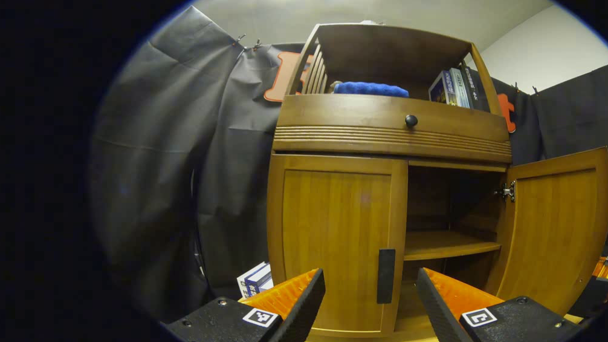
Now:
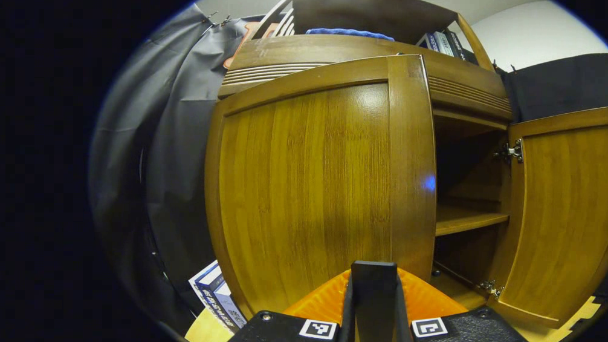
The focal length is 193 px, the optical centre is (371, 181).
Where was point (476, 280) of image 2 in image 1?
hidden
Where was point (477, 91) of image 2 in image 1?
[478, 140]
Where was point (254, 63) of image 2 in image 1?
[297, 121]
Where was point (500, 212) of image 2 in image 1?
[496, 241]
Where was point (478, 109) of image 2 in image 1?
[476, 158]
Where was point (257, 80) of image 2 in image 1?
[304, 140]
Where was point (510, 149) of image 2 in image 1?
[506, 190]
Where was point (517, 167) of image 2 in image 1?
[510, 206]
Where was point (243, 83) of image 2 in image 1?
[293, 140]
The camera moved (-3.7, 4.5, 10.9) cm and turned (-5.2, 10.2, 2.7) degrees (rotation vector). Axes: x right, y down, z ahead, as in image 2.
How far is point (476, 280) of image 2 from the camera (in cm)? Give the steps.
In image 1: hidden, so can't triangulate
Estimated depth ≈ 40.9 cm
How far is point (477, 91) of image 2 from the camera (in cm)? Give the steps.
In image 1: (478, 140)
Lens distortion: too large to triangulate
Estimated depth ≈ 28.8 cm
